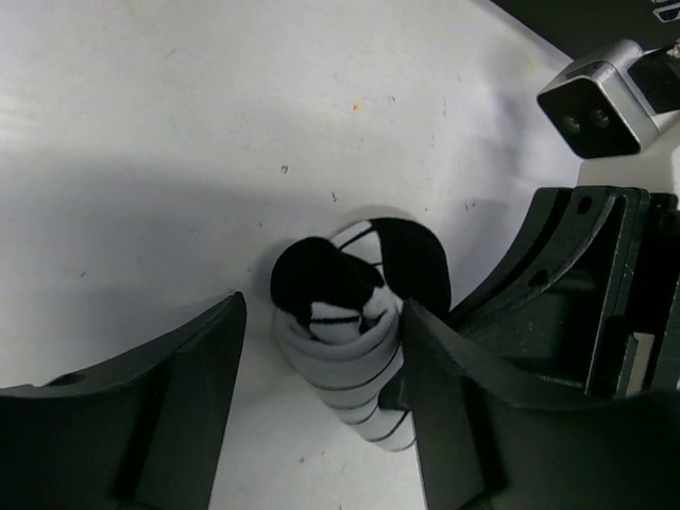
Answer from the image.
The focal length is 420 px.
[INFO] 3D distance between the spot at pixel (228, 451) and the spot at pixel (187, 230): 9 centimeters
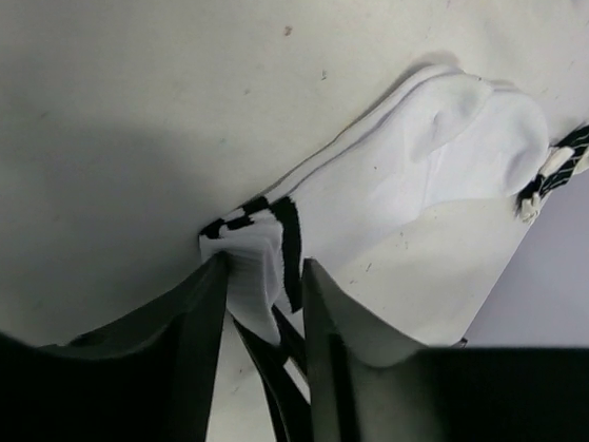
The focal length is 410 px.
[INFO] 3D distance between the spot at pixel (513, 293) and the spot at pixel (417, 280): 40 centimeters
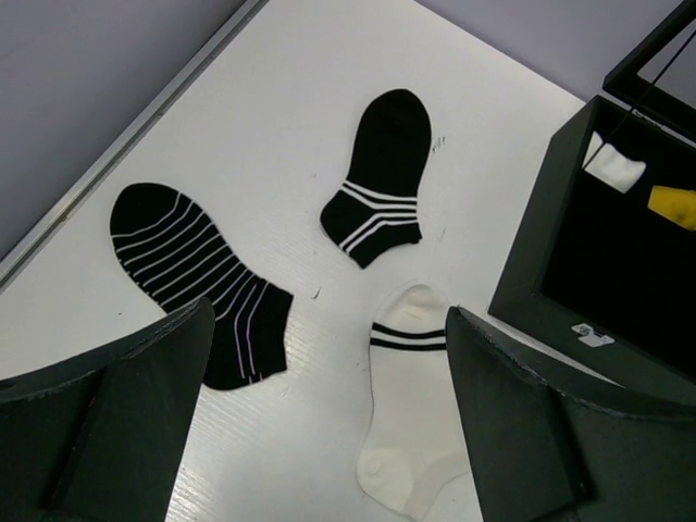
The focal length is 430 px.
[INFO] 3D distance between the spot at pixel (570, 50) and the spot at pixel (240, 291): 46 centimeters
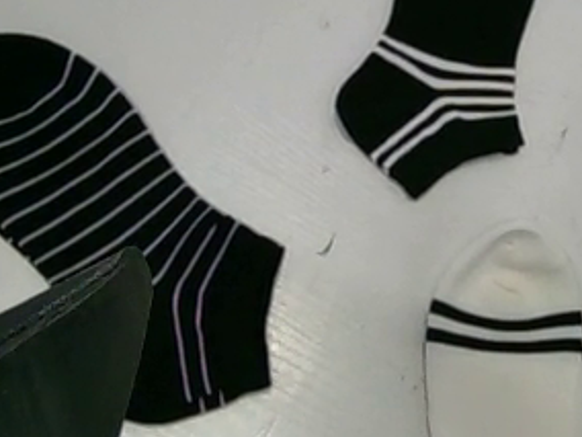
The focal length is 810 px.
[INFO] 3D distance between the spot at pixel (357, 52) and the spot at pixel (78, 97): 14 centimeters
